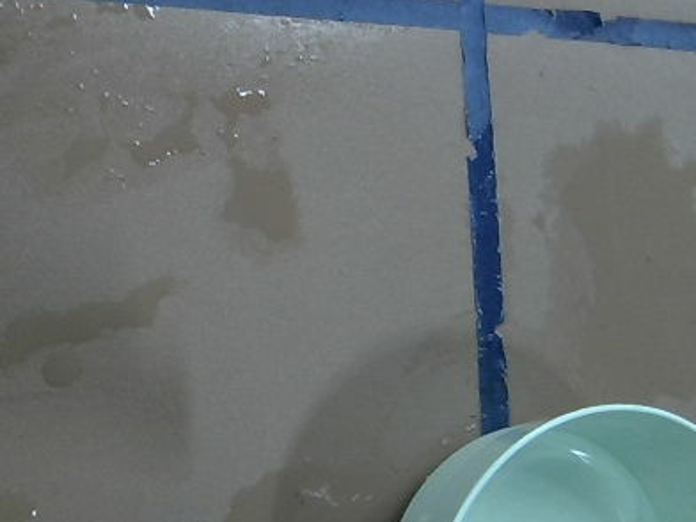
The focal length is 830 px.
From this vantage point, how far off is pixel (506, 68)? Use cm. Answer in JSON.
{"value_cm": 27}
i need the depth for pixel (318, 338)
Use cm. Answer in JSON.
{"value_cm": 24}
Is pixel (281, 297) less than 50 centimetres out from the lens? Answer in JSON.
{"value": true}
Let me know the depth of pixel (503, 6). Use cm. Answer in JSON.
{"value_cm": 27}
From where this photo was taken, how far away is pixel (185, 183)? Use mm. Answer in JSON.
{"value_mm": 228}
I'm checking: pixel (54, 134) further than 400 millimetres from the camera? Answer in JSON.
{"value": false}
